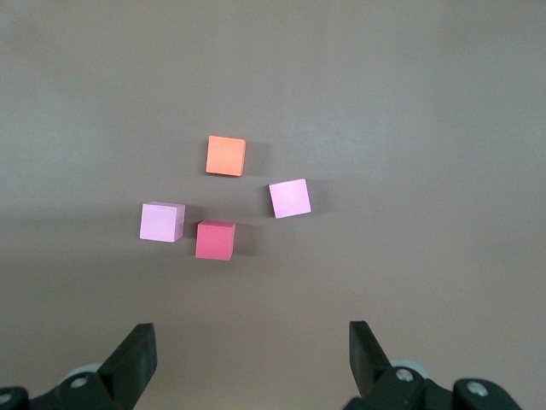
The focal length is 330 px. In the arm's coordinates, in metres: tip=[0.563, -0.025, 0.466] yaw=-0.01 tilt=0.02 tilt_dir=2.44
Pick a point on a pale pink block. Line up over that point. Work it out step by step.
Pale pink block: at (288, 196)
Where the gripper would land: (271, 212)
Offset right in the image ≈ 0.031 m
Offset up in the image ≈ 0.036 m
Image right, in the arm's axes = (cos(yaw), sin(yaw)) = (cos(-0.01), sin(-0.01)) = (1.000, -0.010)
Image up, in the arm's axes = (-sin(yaw), cos(yaw)) = (0.010, 1.000)
Move = offset right × image right + offset up × image up = 0.031 × (1.000, -0.010) + 0.036 × (0.010, 1.000) = (0.031, 0.036) m
Target = tip + move = (0.563, -0.025) + (0.031, 0.036) = (0.594, 0.011) m
Distance to move = √(0.031² + 0.036²) = 0.048 m
Lined up to begin with (within 0.02 m)? 0.048 ≥ 0.02, so no
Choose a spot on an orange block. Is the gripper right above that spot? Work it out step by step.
Orange block: at (226, 151)
Where the gripper would land: (271, 212)
Offset right in the image ≈ -0.074 m
Offset up in the image ≈ 0.112 m
Image right, in the arm's axes = (cos(yaw), sin(yaw)) = (cos(-0.01), sin(-0.01)) = (1.000, -0.010)
Image up, in the arm's axes = (-sin(yaw), cos(yaw)) = (0.010, 1.000)
Move = offset right × image right + offset up × image up = -0.074 × (1.000, -0.010) + 0.112 × (0.010, 1.000) = (-0.073, 0.113) m
Target = tip + move = (0.563, -0.025) + (-0.073, 0.113) = (0.490, 0.088) m
Distance to move = √((-0.073)² + 0.113²) = 0.135 m
Lined up (within 0.02 m)? 0.135 ≥ 0.02, so no
